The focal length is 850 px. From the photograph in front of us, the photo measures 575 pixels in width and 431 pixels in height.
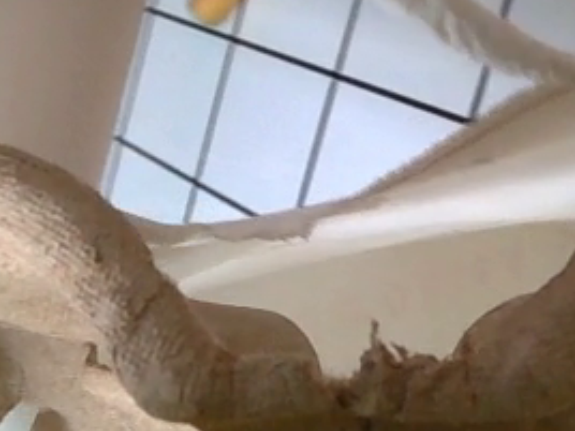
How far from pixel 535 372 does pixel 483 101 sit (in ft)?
1.186

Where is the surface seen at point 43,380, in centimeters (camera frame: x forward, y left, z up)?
(12.1, 3.3, -2.2)

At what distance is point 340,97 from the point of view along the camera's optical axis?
488 mm

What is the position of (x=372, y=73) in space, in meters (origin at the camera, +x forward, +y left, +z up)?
(0.470, -0.048, 0.080)

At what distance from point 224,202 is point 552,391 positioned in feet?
1.623

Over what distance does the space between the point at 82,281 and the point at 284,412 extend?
0.020 meters

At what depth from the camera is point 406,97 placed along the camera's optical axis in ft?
1.494

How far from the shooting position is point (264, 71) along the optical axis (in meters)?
0.536

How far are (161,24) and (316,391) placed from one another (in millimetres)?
574

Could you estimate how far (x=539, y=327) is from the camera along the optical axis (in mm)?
73

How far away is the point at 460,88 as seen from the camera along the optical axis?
427 mm

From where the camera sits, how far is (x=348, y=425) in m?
0.073

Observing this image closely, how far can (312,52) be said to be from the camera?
0.506 m

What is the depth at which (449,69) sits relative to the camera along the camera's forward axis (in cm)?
43.2

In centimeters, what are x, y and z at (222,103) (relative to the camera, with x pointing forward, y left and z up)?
(56.6, 4.2, 7.4)

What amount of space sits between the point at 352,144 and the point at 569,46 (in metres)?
0.141

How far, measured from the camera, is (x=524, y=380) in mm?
71

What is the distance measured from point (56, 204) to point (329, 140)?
0.424 meters
